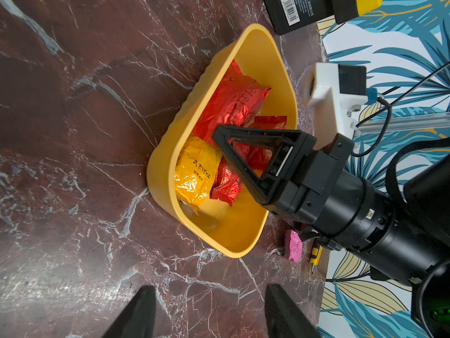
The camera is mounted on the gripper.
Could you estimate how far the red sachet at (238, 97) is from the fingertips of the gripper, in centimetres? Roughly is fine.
20 centimetres.
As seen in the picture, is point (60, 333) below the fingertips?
Yes.
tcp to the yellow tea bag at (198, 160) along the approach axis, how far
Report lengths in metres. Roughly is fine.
0.14 metres.
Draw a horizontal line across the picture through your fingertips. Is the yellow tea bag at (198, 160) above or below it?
Above.
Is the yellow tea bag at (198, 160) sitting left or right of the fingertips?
Left.
